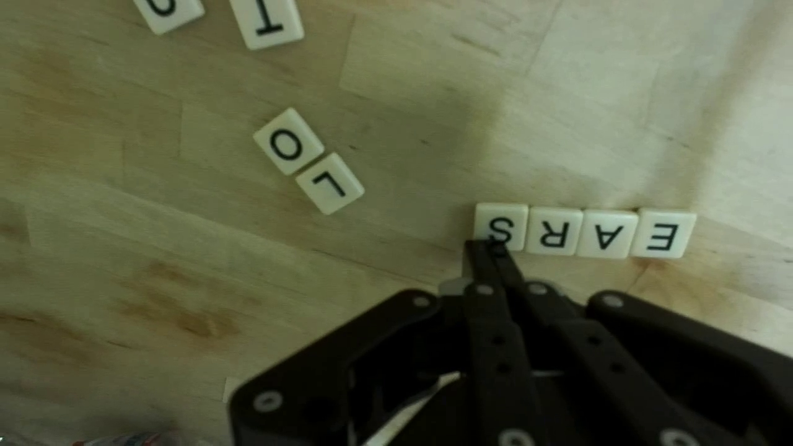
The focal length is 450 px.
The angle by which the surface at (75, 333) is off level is 0°.
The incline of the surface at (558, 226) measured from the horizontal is 3°.
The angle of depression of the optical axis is 58°.
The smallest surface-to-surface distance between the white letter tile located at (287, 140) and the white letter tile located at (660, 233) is 112 millimeters.
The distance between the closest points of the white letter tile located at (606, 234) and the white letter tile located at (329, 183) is 79 millimeters.
